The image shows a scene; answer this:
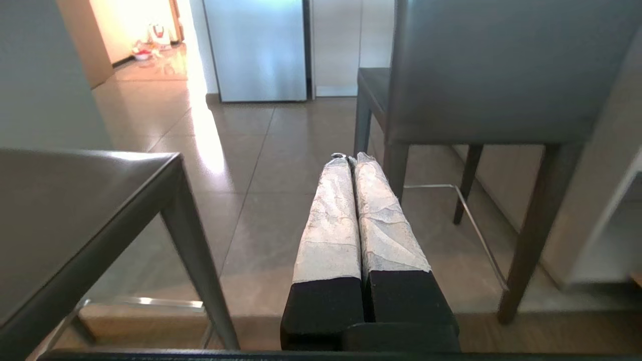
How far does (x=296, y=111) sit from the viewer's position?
7.200ft

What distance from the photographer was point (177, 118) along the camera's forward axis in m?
2.117

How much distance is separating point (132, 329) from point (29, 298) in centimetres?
71.7

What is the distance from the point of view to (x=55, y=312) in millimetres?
298

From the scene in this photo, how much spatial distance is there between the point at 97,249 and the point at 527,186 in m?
1.104

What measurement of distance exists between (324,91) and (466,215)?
1479 millimetres

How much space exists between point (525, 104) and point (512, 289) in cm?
49.3

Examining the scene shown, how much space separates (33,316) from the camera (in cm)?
27.7

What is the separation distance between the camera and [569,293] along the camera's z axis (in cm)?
95.5

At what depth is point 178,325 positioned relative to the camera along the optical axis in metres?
0.885

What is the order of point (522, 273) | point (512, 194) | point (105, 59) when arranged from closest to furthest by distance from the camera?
point (522, 273) < point (512, 194) < point (105, 59)

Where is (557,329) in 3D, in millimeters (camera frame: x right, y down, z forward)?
(625, 381, 866)

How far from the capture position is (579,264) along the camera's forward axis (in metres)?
0.823

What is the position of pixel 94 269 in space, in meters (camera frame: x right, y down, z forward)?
(-0.239, 0.087, 0.340)

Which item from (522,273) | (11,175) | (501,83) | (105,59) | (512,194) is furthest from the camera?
(105,59)

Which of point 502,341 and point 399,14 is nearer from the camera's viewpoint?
point 399,14

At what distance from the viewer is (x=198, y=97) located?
2.476 m

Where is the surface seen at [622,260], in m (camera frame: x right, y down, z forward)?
(0.816, 0.200, 0.887)

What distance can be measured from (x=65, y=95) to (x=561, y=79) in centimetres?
132.7

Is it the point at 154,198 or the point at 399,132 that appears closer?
the point at 154,198

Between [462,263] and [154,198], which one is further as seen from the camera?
[462,263]

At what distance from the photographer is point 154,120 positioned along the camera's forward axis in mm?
2103

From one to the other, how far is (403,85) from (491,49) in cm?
14.1
